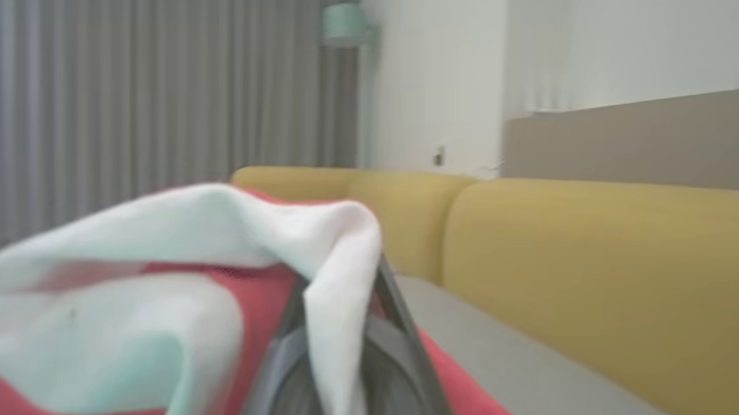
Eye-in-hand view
Measured from the camera, the spot at pixel (182, 112) is 11.0 feet away.
Looking at the spot at pixel (218, 66) and the spot at pixel (495, 374), what sits nearer the lens is the spot at pixel (495, 374).
Between the spot at pixel (33, 34) and the spot at pixel (470, 298), the nearer to the camera turns out to be the spot at pixel (470, 298).
The spot at pixel (495, 374) and the spot at pixel (470, 298) sit about 2.1 feet from each other.
The spot at pixel (506, 197) has a depth from the camera of 4.5 feet.
Straight-line distance, the spot at pixel (33, 34) to the spot at pixel (182, 112): 3.4 feet.
The spot at pixel (483, 192) appears at a camera distance of 4.9 feet.
The estimated distance from the spot at pixel (483, 192) to the spot at pixel (506, 197) is 0.4 feet.
